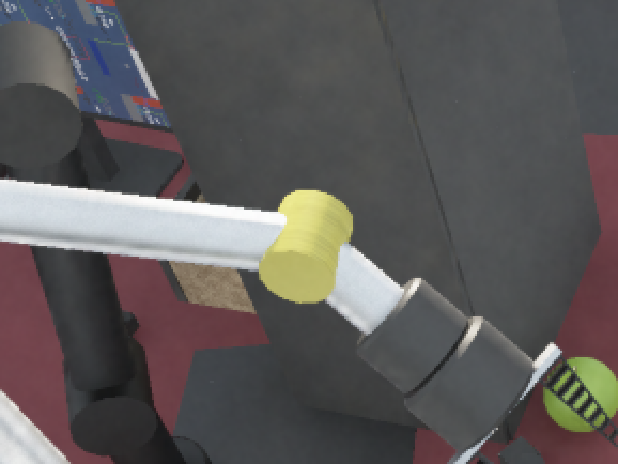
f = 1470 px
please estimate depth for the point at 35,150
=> 4.1 ft.
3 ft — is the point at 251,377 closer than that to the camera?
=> No.
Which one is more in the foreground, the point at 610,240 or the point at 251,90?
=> The point at 251,90.
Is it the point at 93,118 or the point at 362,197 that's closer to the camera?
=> The point at 362,197.
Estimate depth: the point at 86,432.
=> 4.8 ft.
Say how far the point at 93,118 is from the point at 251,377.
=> 1.6 ft.
